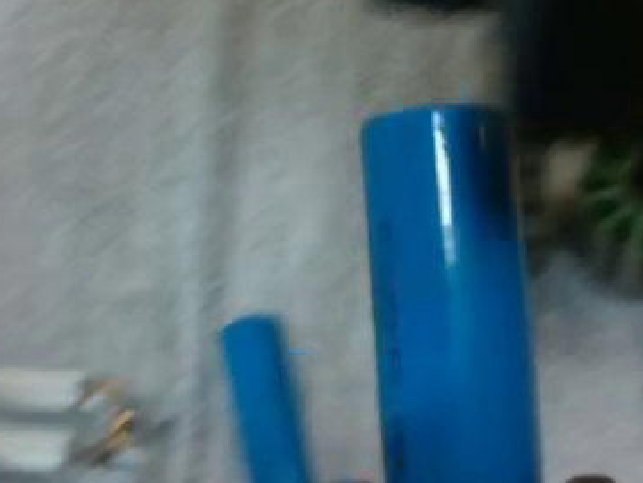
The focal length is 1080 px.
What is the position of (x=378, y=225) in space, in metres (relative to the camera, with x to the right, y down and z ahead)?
(0.005, -0.002, 0.103)

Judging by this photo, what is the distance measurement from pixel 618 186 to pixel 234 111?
0.431 feet

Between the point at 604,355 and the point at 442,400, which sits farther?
the point at 604,355

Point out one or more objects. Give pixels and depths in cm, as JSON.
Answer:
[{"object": "bright blue cylinder", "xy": [449, 353], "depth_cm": 9.7}]

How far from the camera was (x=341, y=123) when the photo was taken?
13.46 inches

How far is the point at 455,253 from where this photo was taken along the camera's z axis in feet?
0.324

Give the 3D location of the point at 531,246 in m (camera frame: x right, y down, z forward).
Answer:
(0.057, 0.001, 0.291)

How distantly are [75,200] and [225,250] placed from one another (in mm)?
52

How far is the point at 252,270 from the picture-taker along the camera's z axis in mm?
330

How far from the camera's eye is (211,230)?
1.105 ft

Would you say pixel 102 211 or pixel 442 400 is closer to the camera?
pixel 442 400

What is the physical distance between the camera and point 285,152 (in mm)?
342

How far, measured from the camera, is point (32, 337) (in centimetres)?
33.5

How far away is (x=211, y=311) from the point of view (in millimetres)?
327

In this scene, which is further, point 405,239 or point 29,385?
point 29,385

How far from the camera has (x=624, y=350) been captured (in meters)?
0.300
